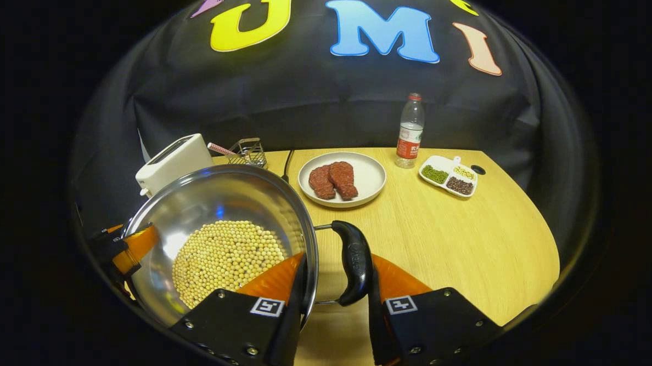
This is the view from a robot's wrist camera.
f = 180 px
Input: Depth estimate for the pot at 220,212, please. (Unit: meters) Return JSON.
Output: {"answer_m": 0.219}
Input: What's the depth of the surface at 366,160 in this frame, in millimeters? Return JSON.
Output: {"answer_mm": 469}
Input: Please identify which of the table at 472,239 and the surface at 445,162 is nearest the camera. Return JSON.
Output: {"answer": "table at 472,239"}
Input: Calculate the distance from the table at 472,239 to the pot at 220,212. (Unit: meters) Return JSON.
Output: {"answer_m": 0.449}
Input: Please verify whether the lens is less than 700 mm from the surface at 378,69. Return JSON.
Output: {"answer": true}
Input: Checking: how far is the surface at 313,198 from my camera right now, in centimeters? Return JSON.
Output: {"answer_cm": 35.8}
